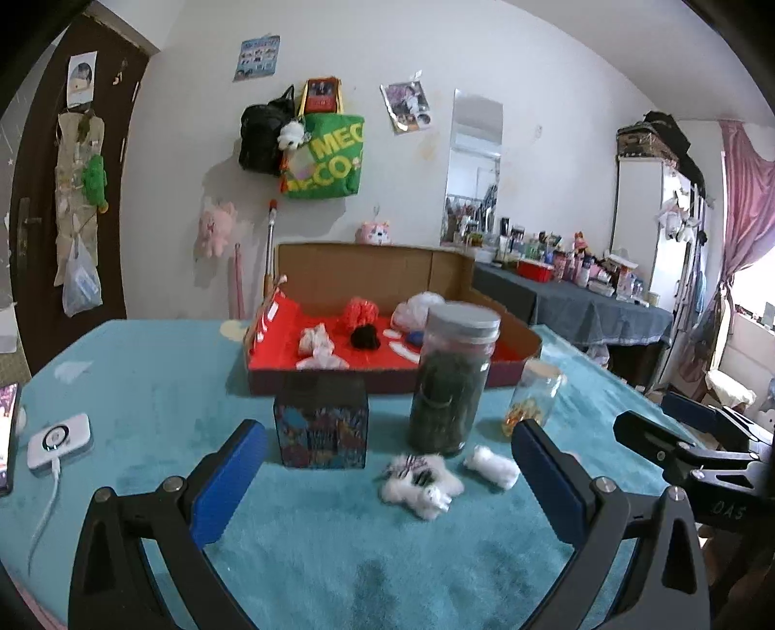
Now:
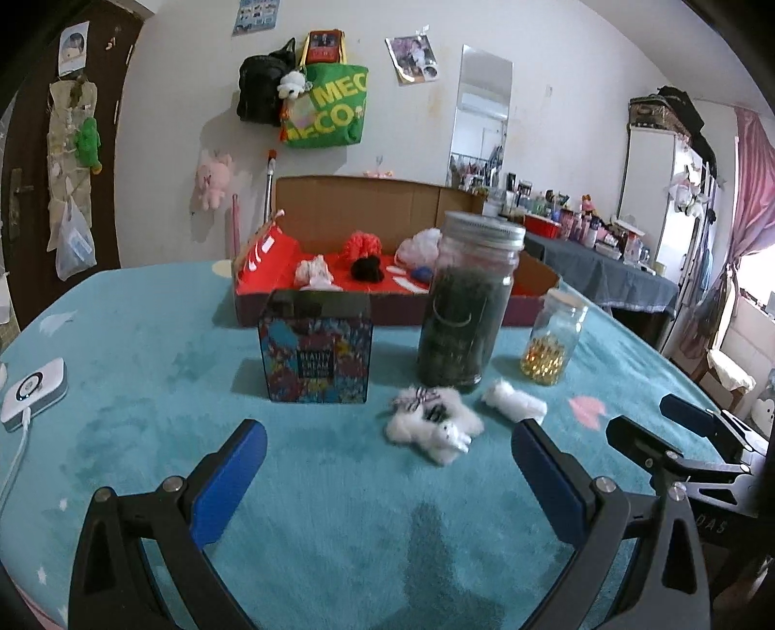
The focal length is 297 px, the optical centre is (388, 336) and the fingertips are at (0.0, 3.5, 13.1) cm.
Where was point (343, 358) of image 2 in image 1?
[344, 435]
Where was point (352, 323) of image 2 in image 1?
[352, 410]
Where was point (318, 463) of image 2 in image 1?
[326, 520]
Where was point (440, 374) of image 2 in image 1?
[428, 442]
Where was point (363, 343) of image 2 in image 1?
[361, 425]
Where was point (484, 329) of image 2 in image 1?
[465, 404]
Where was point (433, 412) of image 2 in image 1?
[421, 476]
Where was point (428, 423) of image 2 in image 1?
[416, 487]
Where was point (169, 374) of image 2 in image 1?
[191, 439]
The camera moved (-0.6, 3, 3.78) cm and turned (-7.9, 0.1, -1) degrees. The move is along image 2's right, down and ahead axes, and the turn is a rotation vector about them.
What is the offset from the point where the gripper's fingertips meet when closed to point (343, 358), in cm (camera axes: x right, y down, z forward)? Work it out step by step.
Match in image 1: (344, 435)
Lens distortion: too large to triangulate
Depth: about 18.0 cm
Right of the camera = (x - centre x) * depth / focal length = (343 - 388) * 18.0 / 297 = -2.7 cm
Down from the camera = (y - centre y) * depth / focal length = (358 - 336) * 18.0 / 297 = 1.3 cm
Offset = (right, down, depth) - fingertips = (-2.7, 1.3, 18.0) - (0.0, 3.5, 13.1) = (-2.7, -2.2, 4.9) cm
If I closed now, would that point be between the fingertips? no
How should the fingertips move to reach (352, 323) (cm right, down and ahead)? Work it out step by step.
Match in image 1: (352, 410)
Lens distortion: small
With the camera's turn undone = (352, 410) rotated by (7.9, -0.1, 1) degrees = (351, 367)
Shift in y = 367 - 323 = 44 px
Pixels from centre = 367 - 336 = 31 px
Depth = (focal length * move down - pixels from centre * move ahead) / shift = (297 * 3 - 31 * 3.78) / 44 = (891 - 117.18) / 44 = 773.82 / 44 = 17.6 cm
Right of the camera = (x - centre x) * depth / focal length = (352 - 388) * 17.6 / 297 = -2.1 cm
Down from the camera = (y - centre y) * depth / focal length = (323 - 336) * 17.6 / 297 = -0.8 cm
Offset = (right, down, depth) - fingertips = (-2.1, -0.8, 17.6) - (0.0, 3.5, 13.1) = (-2.1, -4.3, 4.5) cm
If I closed now, would that point be between the fingertips? no
